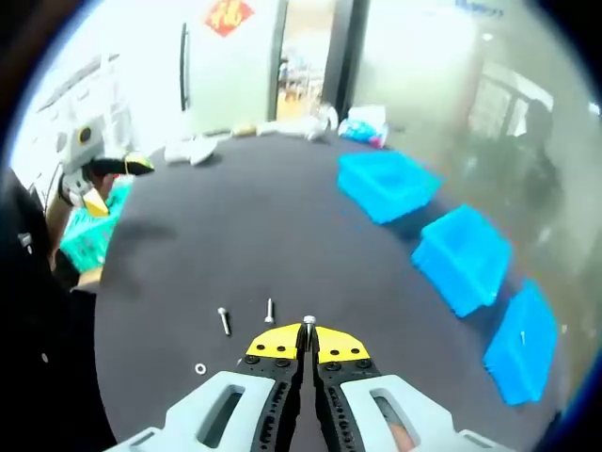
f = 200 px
- Find the real distance, not the image one, between the small silver screw seen at (308,324) and the washer seen at (200,369). Report lengths in metres.
- 0.110 m
- how far point (150,270) from point (345,171)
Report lengths in metres.
- 0.309 m
- how far away is the washer seen at (200,369) from the camera in this shot
Report lengths in metres.
- 0.121 m
- Point (432,342) from point (425,107), distance in metres?
- 0.534 m
- How far is point (245,314) from point (150,234) in metres?
- 0.188 m
- The small silver screw seen at (308,324): more than 0.05 m from the lens or not? Yes or no?
- yes
- Is the camera closer to point (345,171) than to point (245,314)? Yes or no?
- no
